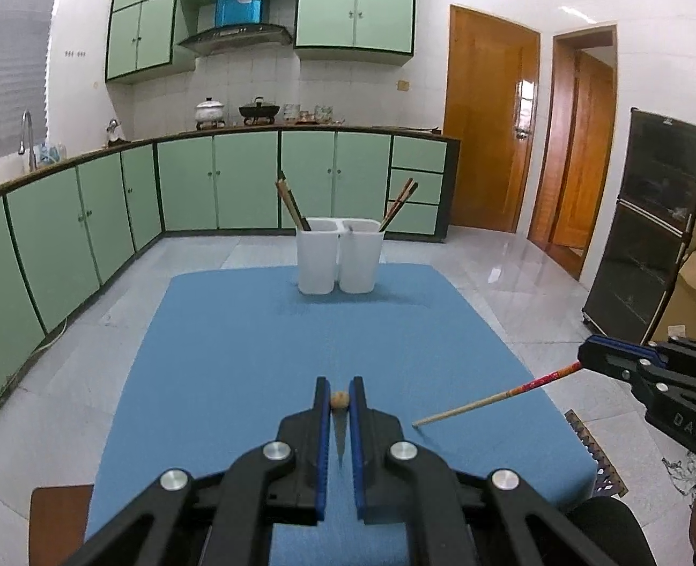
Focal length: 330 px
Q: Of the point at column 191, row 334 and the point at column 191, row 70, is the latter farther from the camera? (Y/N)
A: Y
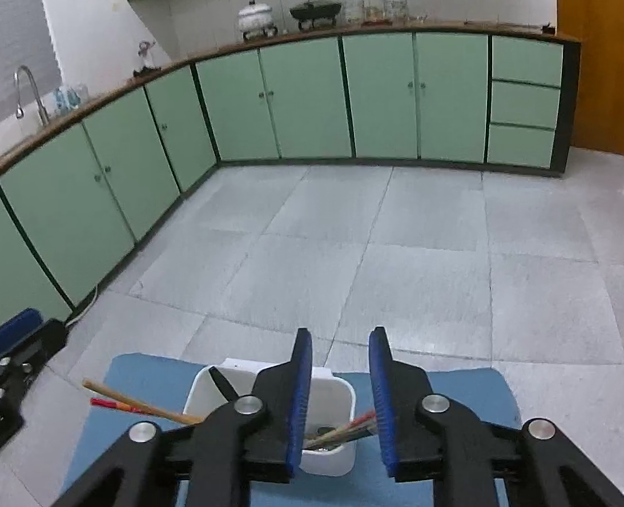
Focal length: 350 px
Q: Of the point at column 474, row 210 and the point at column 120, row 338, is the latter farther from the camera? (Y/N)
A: N
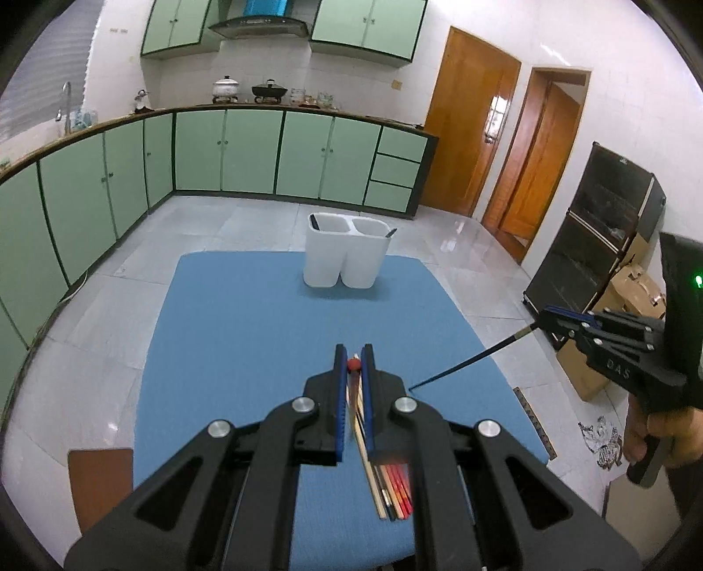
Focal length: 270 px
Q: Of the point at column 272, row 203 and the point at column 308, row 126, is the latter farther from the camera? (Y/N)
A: N
